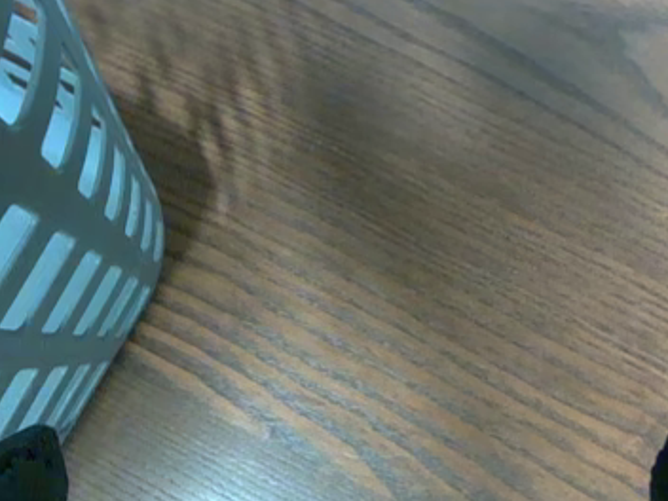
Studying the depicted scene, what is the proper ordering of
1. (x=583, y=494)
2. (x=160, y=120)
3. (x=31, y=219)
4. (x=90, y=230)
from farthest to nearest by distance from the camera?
(x=160, y=120) > (x=583, y=494) > (x=90, y=230) > (x=31, y=219)

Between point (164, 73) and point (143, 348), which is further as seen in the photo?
point (164, 73)

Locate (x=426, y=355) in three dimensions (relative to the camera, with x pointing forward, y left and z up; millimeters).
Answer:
(279, -42, -48)

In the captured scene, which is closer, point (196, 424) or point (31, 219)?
point (31, 219)

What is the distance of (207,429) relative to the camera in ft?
0.896

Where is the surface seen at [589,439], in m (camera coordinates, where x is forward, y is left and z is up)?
(0.271, -0.115, -0.085)

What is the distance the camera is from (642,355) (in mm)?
278

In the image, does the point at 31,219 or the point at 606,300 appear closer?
the point at 31,219

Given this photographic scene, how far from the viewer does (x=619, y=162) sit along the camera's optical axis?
298 mm

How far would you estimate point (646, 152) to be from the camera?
298 millimetres

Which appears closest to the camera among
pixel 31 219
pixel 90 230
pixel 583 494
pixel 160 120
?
pixel 31 219

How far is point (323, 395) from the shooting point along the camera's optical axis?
276 mm

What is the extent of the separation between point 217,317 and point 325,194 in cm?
7.6

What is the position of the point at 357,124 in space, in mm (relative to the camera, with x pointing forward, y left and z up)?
(303, -12, 62)

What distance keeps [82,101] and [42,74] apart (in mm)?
24

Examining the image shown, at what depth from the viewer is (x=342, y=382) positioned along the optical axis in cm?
27.7

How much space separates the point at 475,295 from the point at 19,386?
0.621 feet

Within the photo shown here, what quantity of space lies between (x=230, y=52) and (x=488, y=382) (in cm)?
20.4

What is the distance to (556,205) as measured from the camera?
0.963 ft

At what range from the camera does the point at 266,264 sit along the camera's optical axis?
0.946 feet

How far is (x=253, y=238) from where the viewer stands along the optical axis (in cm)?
29.1

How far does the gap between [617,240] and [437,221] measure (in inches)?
3.43

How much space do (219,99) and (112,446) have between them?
6.62 inches
